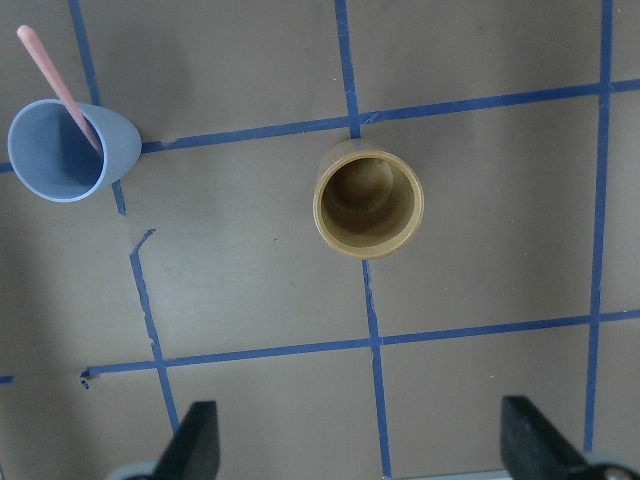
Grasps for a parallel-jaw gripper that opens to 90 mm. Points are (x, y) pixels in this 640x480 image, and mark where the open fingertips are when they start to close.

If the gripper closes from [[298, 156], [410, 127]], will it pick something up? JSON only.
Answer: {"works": false, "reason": "slips"}

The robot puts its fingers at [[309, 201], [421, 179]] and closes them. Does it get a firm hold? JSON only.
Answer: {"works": true}

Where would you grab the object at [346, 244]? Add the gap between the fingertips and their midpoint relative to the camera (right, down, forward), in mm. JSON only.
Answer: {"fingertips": [[309, 199], [422, 182]], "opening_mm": 90, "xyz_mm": [31, -36, 366]}

